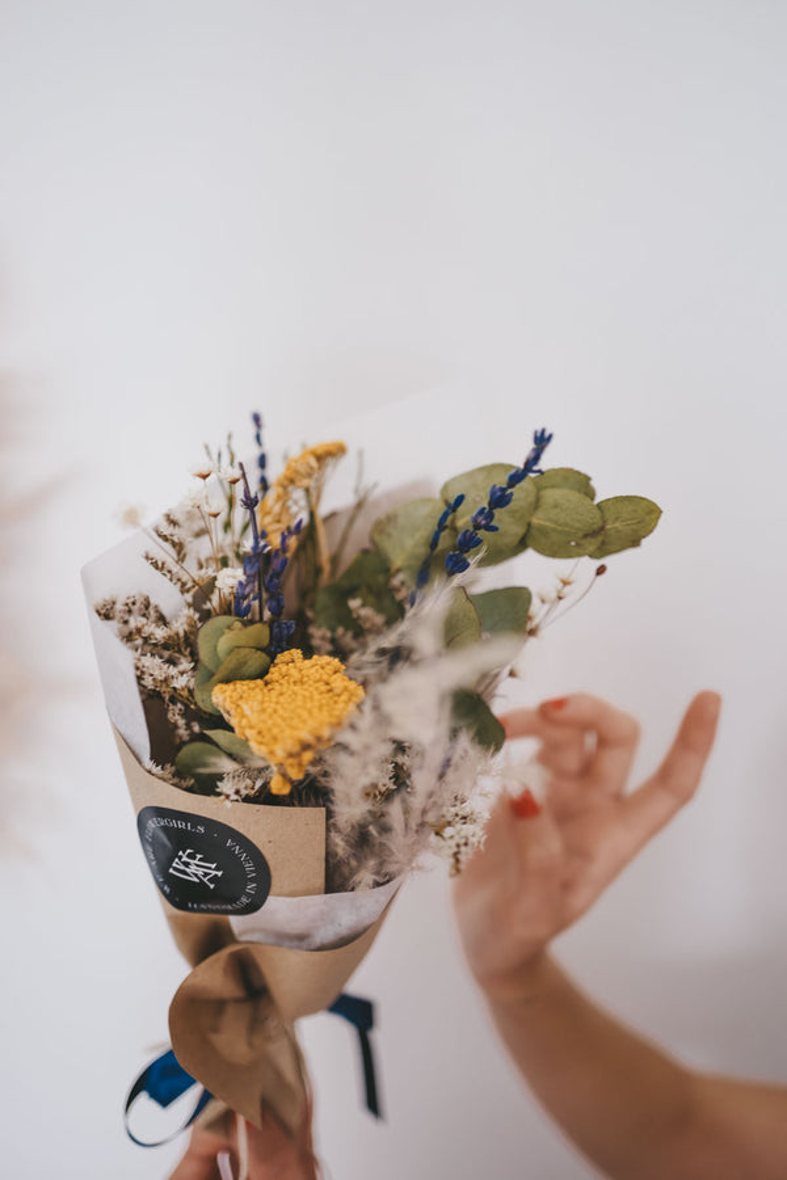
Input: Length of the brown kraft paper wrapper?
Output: 166 mm
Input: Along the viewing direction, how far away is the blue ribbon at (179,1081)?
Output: 344 mm
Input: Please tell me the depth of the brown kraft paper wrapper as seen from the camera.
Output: 309 mm
